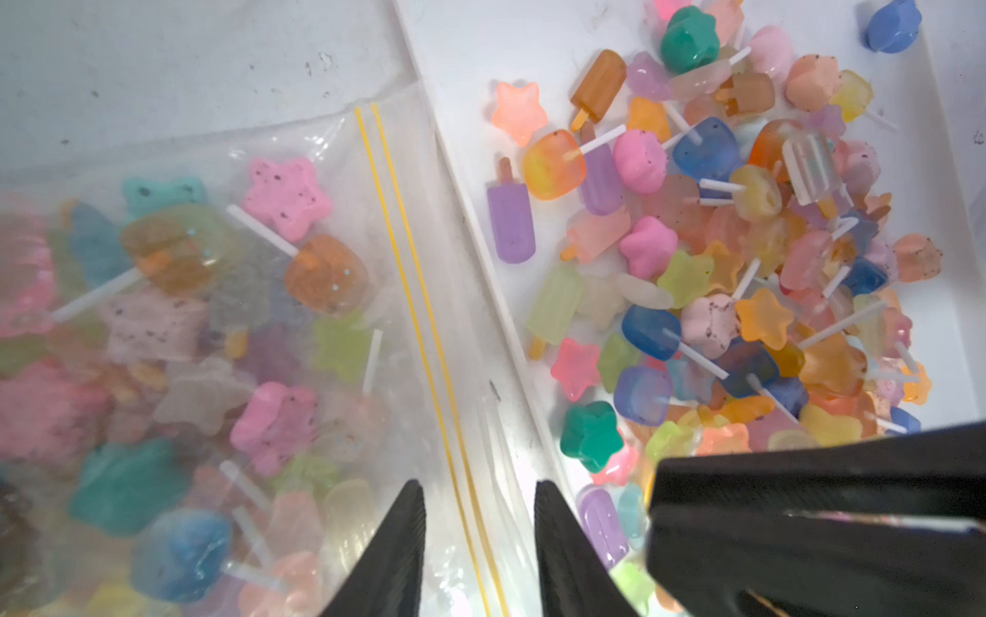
The lateral offset of the yellow zip strip at x=375, y=106 from the gripper fingertips is 1.5 in left.
To face the ziploc bag at x=241, y=378 head-on, the hand should translate 2.8 in left and 1.0 in up.
In the wrist camera image, pointing straight at the yellow zip strip at x=375, y=106 requires the gripper to move up.
